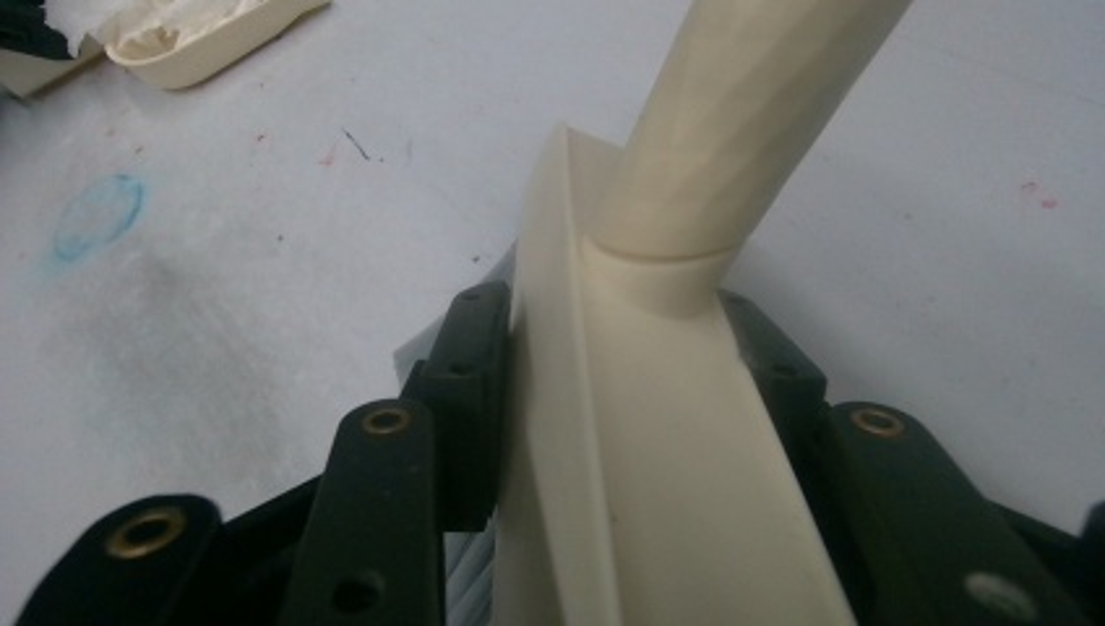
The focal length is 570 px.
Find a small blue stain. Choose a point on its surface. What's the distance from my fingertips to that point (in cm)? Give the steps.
Where the fingertips would meet: pixel (596, 345), depth ≈ 11.2 cm
Small blue stain: pixel (102, 212), depth ≈ 25.3 cm
Forward = object depth − fingertip depth = 25.3 − 11.2 = 14.1 cm
Right of the fingertips ≈ -21.1 cm
Down from the fingertips ≈ -5.2 cm
Straight-line distance = √(forward² + right² + down²) = √(14.1² + (-21.1)² + (-5.2)²) = 25.9 cm
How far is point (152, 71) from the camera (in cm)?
26.7
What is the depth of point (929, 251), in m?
0.148
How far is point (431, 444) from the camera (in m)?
0.067
